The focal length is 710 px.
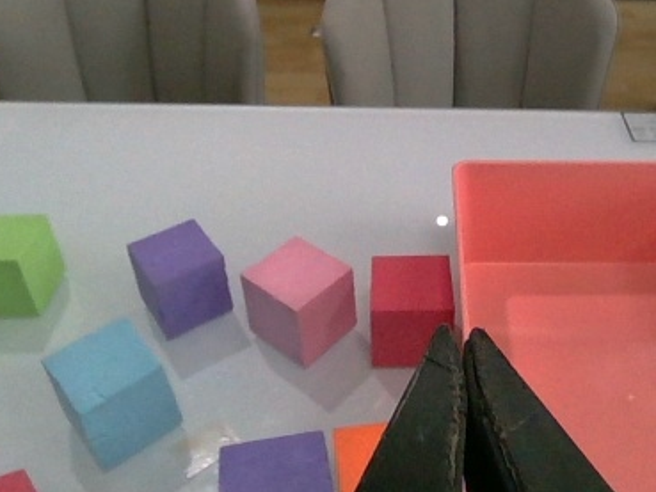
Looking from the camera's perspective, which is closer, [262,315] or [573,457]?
[573,457]

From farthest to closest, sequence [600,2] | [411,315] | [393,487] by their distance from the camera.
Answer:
[600,2] → [411,315] → [393,487]

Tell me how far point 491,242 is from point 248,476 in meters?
0.304

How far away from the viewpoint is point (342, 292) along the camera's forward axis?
542 mm

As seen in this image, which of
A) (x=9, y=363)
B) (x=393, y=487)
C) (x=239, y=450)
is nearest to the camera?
(x=393, y=487)

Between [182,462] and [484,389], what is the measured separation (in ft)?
1.457

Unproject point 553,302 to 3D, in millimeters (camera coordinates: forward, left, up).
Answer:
(578, -188, -47)

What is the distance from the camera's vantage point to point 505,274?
61.0 cm

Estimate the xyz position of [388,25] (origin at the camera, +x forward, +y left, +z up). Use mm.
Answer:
(1015, -89, 324)

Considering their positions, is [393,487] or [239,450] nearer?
[393,487]

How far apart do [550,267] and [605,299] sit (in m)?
0.056

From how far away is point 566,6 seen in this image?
95.5 cm

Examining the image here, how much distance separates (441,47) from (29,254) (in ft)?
2.198

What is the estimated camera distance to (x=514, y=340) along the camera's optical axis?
0.551 meters

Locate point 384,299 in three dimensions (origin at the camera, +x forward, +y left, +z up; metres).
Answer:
(0.511, -0.042, -0.038)

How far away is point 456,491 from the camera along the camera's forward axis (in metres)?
0.071

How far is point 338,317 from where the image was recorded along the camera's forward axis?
552 millimetres

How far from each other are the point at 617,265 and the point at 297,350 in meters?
0.291

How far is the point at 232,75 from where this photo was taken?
1.104 metres

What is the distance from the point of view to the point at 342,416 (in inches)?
20.21

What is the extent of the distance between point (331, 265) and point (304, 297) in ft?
0.124

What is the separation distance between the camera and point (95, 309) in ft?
2.031
